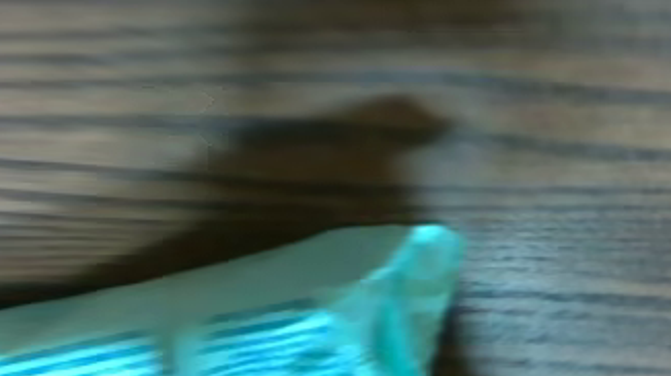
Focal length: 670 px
Prompt: Give me the depth of the point at (260, 95). Answer in a sentence.
Response: It's roughly 10.8cm from the lens.

Prompt: Tell me the distance from the viewpoint to the point at (511, 116). Answer in a sentence.
Response: The point at (511, 116) sits about 10.5cm away.

Prompt: Tell me the distance from the camera to the point at (361, 38). Tell me briefly.
Response: About 10.2cm.

Prompt: Estimate depth: the point at (106, 344). Answer in a sentence.
Response: Its depth is about 10.8cm.

Prompt: Calculate the distance from the point at (106, 344) to the point at (213, 50). Tell me briefly.
Response: Estimated: 5.0cm.

Prompt: Determine the distance from the point at (453, 70) to the point at (361, 38). Tell me briefly.
Response: Approximately 1.5cm.

Prompt: Work out how far the point at (453, 70) is from the camera's viewpoint. Tell me briefly.
Response: Approximately 10.2cm.

Prompt: Is the point at (213, 50) more distant from the camera than 7cm? Yes or no?
Response: Yes

